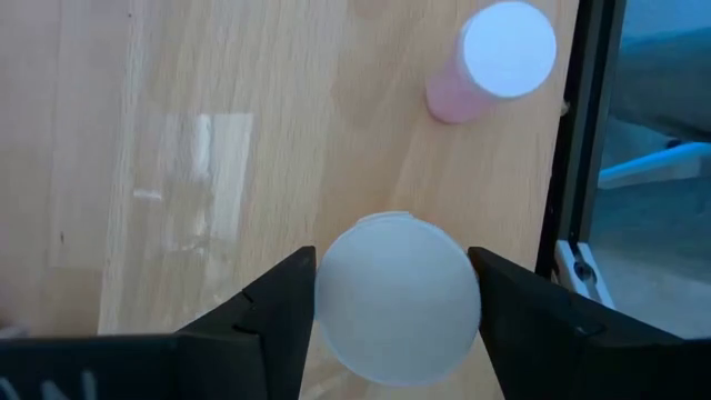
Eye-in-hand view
For this photo, is the white cap near column 397, row 299 or point column 27, row 81 closer to the camera?
Answer:
The white cap near column 397, row 299.
For this photo, is point column 564, row 350 or point column 599, row 116 closer to the camera?
Answer:
Point column 564, row 350.
For this photo, is point column 394, row 366 or point column 170, row 282 closer to the camera?
Answer:
Point column 394, row 366.
Distance of the white cap near column 397, row 299 relative to point column 440, row 358 in cm? A rough figure will do.
Answer:
Roughly 2 cm.
Estimate how far point column 564, row 350 lies from point column 394, row 366 in the physical scene. [cm] A rough figure will do.
Answer:
Roughly 4 cm.
How far away does point column 440, row 358 sit from the point where this was shot in cm? A rough figure will do.
Answer:
Roughly 9 cm.
Point column 599, row 116 is how far from point column 27, row 81 in cm? A rough figure will do.
Answer:
Roughly 32 cm.
